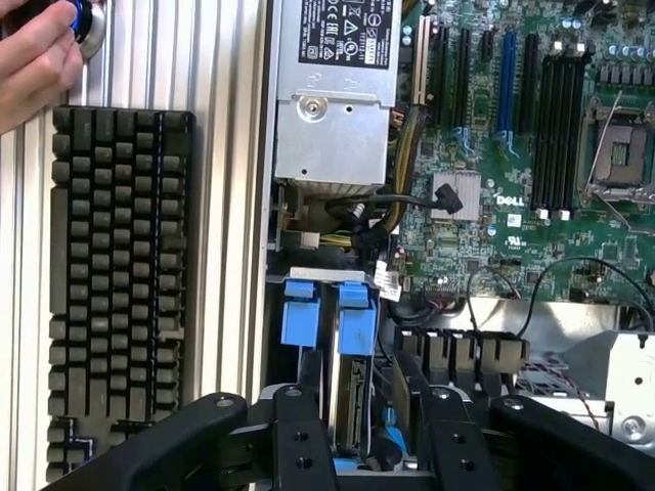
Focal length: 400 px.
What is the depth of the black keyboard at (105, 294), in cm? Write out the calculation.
True size ≈ 12.1 cm
Opposite edges: (51, 293), (186, 296)
Apparent size = √((186 - 51)² + (296 - 293)²) = 135 px
Depth = focal length · true size / apparent size = 400 · 12.1 / 135 = 35.9 cm
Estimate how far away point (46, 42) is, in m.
0.332
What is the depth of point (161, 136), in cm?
36.3
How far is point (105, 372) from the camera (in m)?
0.372
